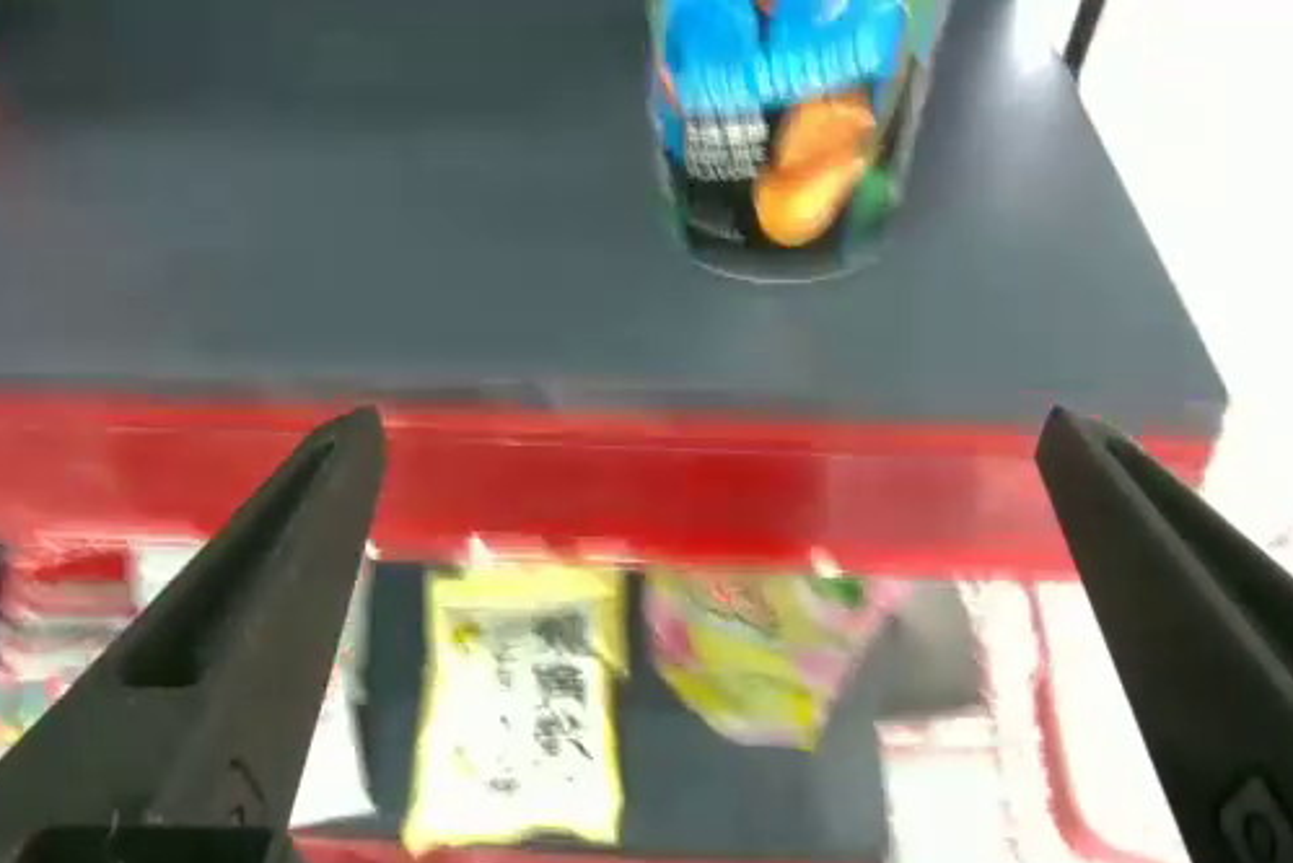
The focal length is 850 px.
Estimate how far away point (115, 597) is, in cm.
53.2
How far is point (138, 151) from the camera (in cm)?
28.7
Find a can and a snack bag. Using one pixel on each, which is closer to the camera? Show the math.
Can: at (786, 76), depth ≈ 18.3 cm
Snack bag: at (757, 662), depth ≈ 54.1 cm
Comparison: 18.3 < 54.1
Closer: can
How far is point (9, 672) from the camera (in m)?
0.521
